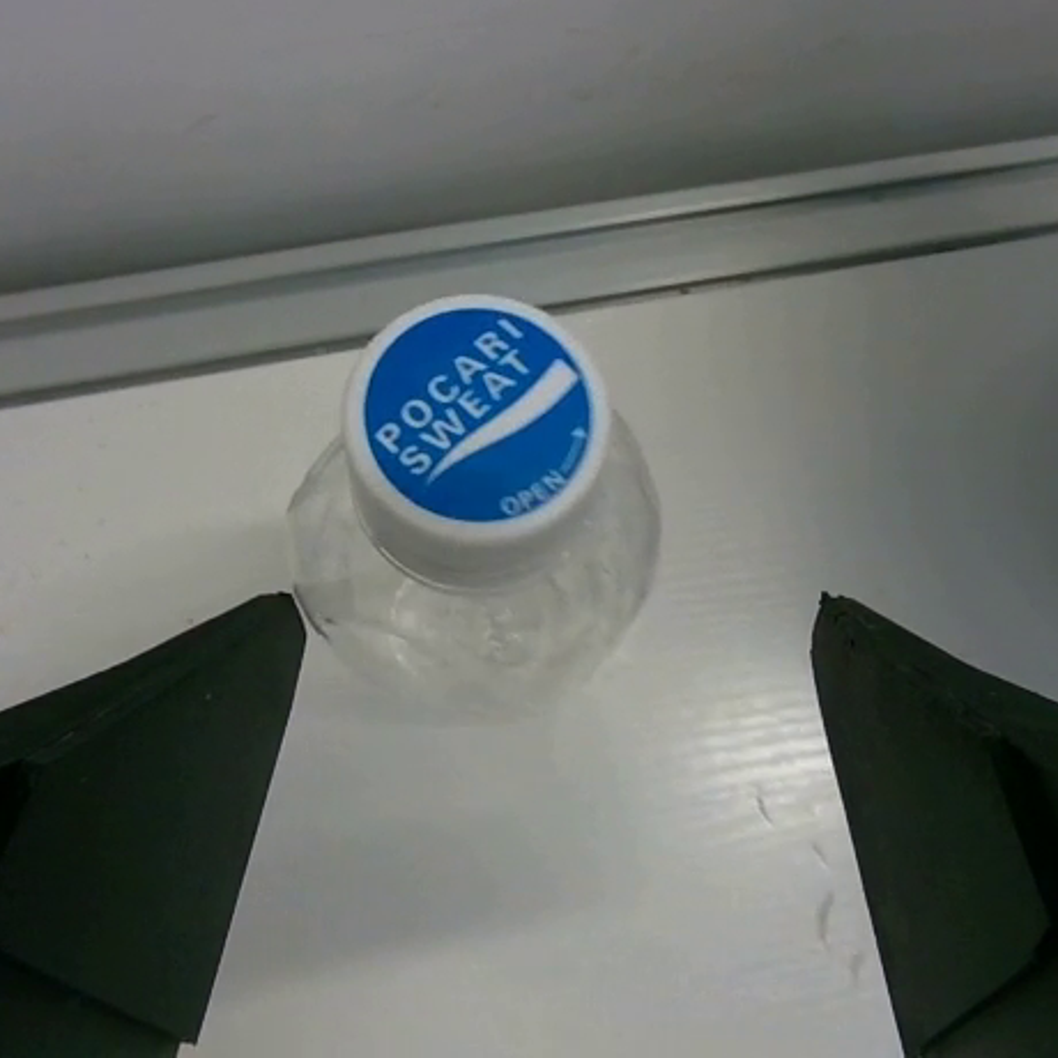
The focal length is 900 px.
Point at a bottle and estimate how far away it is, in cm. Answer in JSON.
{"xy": [474, 530], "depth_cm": 9.6}
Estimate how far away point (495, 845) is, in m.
0.28
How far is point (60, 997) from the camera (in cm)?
8.4
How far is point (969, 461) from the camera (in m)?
0.32
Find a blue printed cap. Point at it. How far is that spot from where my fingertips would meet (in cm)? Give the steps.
Where the fingertips would meet: pixel (547, 619), depth ≈ 14.9 cm
Blue printed cap: pixel (474, 403), depth ≈ 9.9 cm
Ahead = object depth - fingertip depth = 9.9 - 14.9 = -5.0 cm
Right of the fingertips ≈ -0.6 cm
Down from the fingertips ≈ -3.0 cm
Total distance = √(ahead² + right² + down²) = √((-5.0)² + (-0.6)² + (-3.0)²) = 5.9 cm
